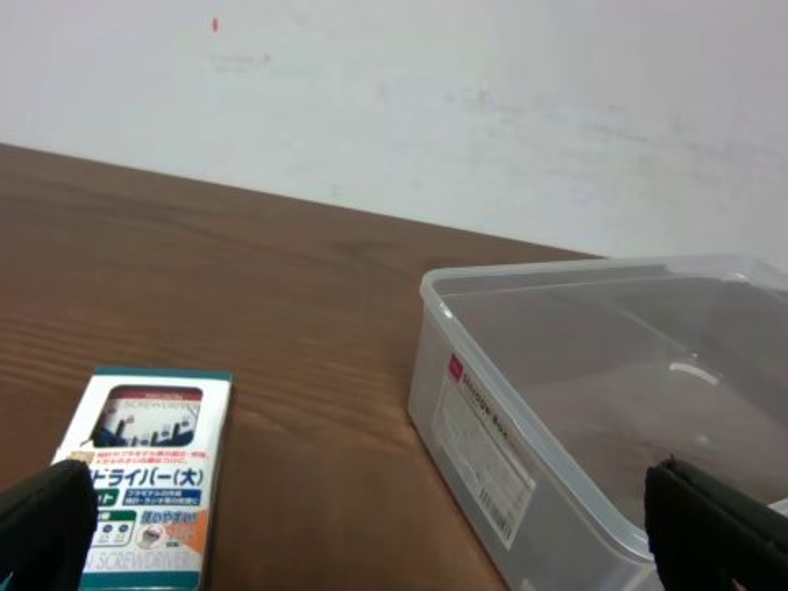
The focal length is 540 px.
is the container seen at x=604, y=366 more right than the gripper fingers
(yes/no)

yes

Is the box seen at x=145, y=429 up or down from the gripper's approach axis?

Shift down.

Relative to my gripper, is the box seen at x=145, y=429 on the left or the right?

Left, as far as I can tell.

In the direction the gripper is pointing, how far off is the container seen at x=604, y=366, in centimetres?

Around 28.8 centimetres to go.

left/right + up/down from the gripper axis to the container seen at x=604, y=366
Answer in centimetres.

You'd move 17.4 centimetres right and 16.7 centimetres down.

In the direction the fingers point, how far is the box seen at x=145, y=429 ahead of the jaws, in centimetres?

About 14.8 centimetres, forward only.

